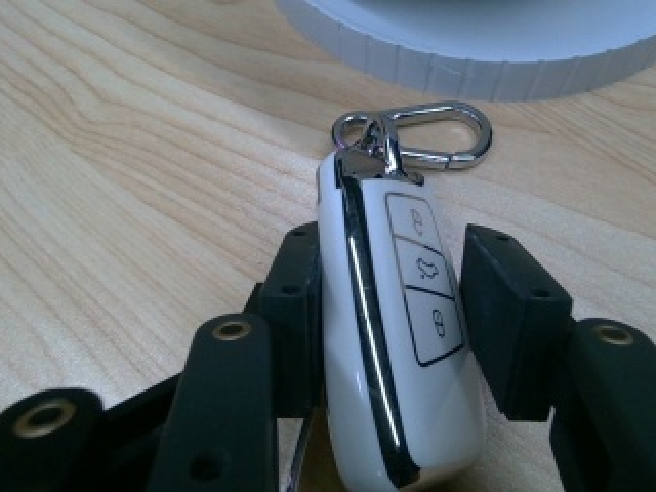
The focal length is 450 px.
Input: Find the distance between the metal clip located at (419, 128) and the camera.
A) 206 mm
B) 132 mm
Output: B
Input: Looking at this photo, is the spot at pixel (296, 218) farther from the camera than the white car key fob located at (392, 339)?
A) Yes
B) No
Output: A
Input: Estimate the distance from the camera to the spot at pixel (292, 238).
A) 58 mm
B) 91 mm
Output: B
Input: If you measured straight from the white car key fob located at (392, 339) to the metal clip located at (419, 128) with a ruler, what would you get?
A) 336 mm
B) 162 mm
C) 78 mm
D) 700 mm
Output: C
Input: Straight-line distance, the spot at pixel (474, 312) to the spot at pixel (611, 83)?
A) 298 mm
B) 100 mm
C) 144 mm
D) 207 mm
Output: B
Input: From the spot at pixel (296, 218), how far is the spot at pixel (158, 175)?
A) 44 mm
B) 72 mm
Output: A
